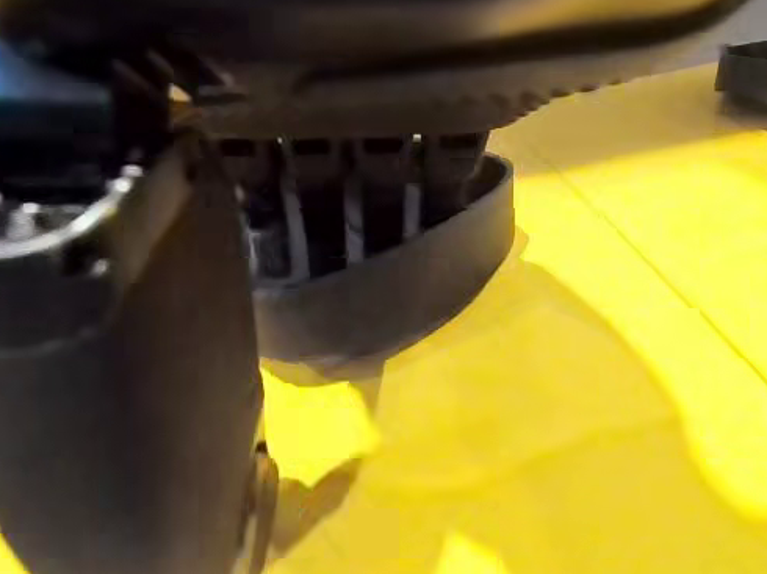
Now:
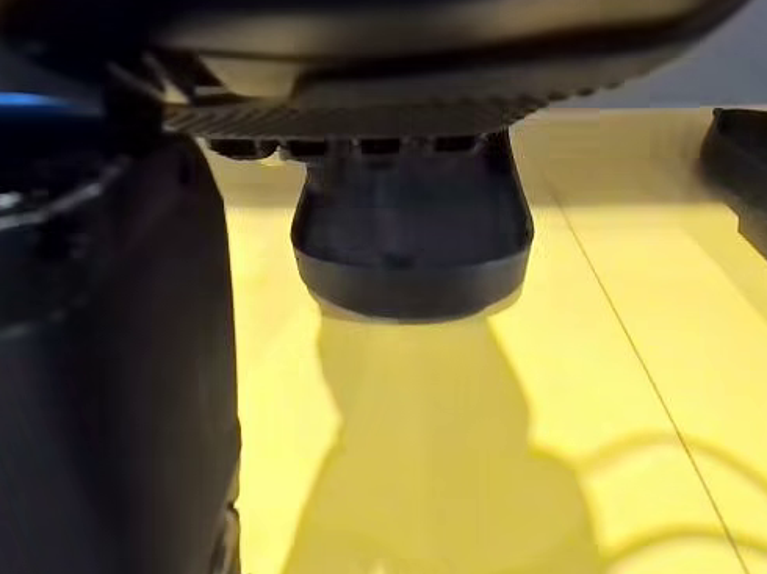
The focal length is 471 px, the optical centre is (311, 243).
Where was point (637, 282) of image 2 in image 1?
[670, 221]
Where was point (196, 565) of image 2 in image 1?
on the gripper
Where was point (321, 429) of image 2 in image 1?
hidden
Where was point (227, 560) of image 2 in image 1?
on the gripper
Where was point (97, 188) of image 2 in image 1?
on the gripper
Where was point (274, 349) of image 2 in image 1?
hidden
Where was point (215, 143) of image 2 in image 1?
on the gripper
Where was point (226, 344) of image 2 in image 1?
on the gripper
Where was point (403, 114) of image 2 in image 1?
on the gripper
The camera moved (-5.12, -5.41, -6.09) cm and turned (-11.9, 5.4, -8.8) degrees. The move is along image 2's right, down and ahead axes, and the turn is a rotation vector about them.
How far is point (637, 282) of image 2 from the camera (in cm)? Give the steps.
Same point in image 1: (670, 221)
Lens distortion: small
With the camera's turn undone = (670, 221) rotated by (11.9, -5.4, 8.8) degrees = (617, 176)
Parallax in y = 176 - 282 = -106 px
Pixels from centre = 176 - 243 = -67 px
Depth = (focal length * move down - pixels from centre * move ahead) / parallax = (471 * (-5.41) - (-67) * (-6.09)) / (-106) = (-2548.11 - 408.03) / (-106) = -2956.14 / (-106) = 27.9 cm
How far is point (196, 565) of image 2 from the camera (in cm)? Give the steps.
Same point in image 1: it moves with the camera, so can't triangulate
Depth ≈ 6.2 cm
